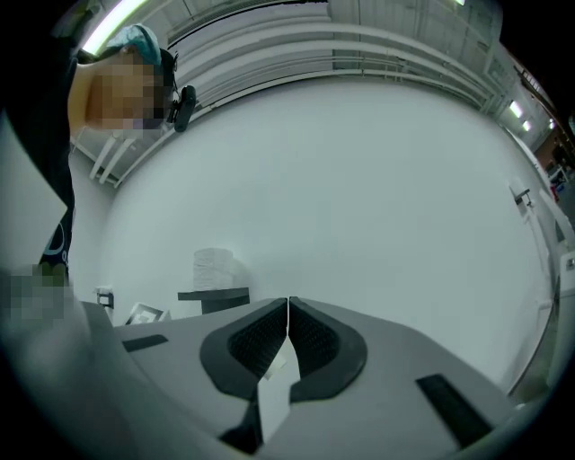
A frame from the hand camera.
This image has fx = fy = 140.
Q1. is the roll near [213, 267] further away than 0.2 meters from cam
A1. yes

